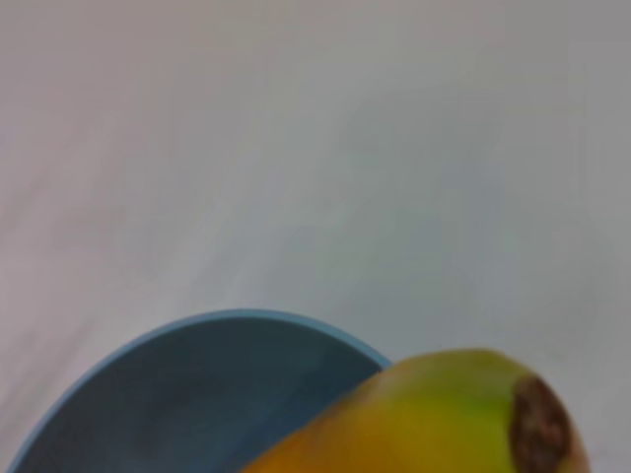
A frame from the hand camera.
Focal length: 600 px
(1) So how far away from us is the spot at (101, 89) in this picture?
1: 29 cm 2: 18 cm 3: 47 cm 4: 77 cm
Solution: 3
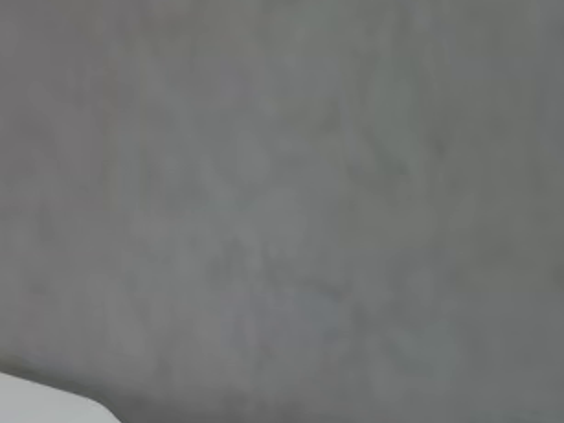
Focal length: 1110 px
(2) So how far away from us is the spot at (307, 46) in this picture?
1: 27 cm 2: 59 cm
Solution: 2
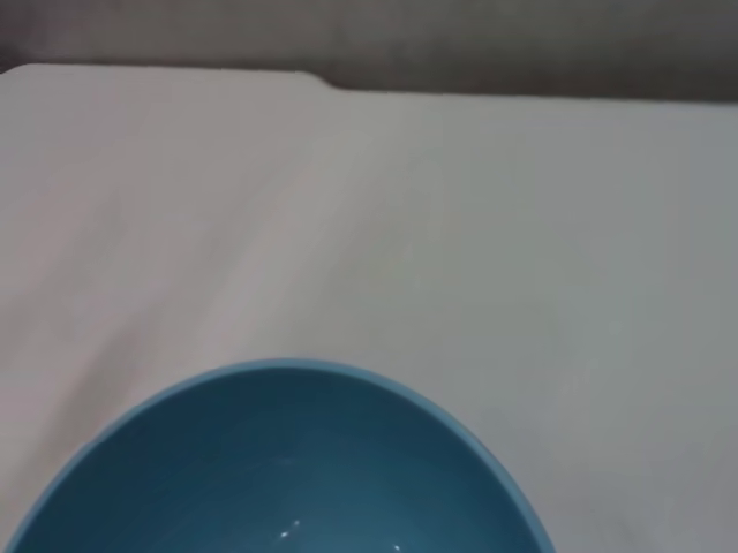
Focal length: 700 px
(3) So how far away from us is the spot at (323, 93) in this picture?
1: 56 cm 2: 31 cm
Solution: 1
